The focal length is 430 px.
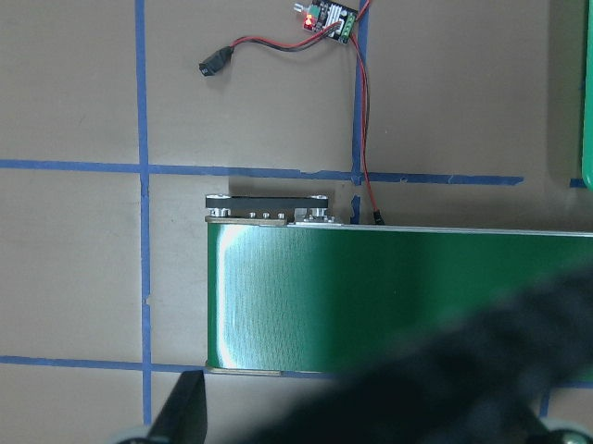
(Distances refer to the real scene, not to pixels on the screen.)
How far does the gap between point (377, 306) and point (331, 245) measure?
7.7 centimetres

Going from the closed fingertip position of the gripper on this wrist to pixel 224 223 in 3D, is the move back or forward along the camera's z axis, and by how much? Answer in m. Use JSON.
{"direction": "forward", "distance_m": 0.261}

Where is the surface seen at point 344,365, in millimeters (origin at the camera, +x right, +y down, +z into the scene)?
(46, 145, 437)

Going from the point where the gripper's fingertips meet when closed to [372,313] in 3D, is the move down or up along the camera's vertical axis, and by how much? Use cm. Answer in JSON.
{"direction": "down", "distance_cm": 3.2}

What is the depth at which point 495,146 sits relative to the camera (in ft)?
1.553

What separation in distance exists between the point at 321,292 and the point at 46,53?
400 mm

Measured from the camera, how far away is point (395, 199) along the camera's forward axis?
1.590 ft

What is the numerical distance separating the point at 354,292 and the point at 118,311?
0.288 m

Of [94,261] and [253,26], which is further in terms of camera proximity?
[94,261]

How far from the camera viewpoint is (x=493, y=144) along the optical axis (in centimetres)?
47.3

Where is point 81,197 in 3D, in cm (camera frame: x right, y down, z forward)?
(-25.1, -3.0, 49.5)

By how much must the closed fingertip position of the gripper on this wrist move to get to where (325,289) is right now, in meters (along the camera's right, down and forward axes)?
(0.014, 0.009, 0.267)

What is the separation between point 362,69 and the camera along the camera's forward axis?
0.462 meters

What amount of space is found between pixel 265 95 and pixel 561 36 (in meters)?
0.322

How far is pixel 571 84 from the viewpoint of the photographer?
461 mm

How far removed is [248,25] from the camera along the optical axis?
0.462 meters

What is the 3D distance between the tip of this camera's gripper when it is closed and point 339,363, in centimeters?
29.1

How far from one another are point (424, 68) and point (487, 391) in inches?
16.07

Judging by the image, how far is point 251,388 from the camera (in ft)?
1.718

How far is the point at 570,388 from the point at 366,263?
30.9 centimetres

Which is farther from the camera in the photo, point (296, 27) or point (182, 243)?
point (182, 243)

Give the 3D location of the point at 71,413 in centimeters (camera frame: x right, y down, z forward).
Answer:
(-28.4, 23.7, 53.5)

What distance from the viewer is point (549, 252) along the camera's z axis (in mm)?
414

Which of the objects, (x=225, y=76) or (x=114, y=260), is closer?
(x=225, y=76)

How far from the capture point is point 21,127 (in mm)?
486
